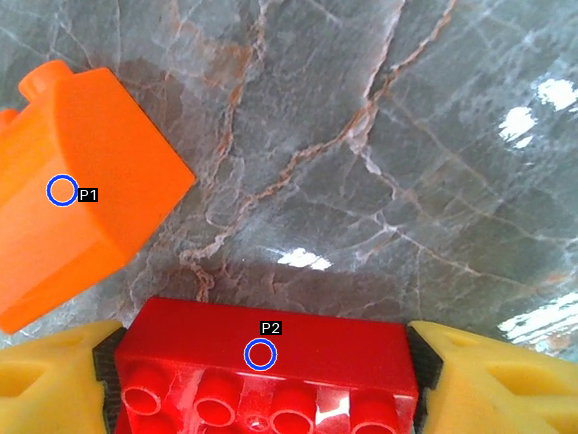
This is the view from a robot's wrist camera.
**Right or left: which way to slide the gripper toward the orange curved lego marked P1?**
left

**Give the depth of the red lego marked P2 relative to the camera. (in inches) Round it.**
3 in

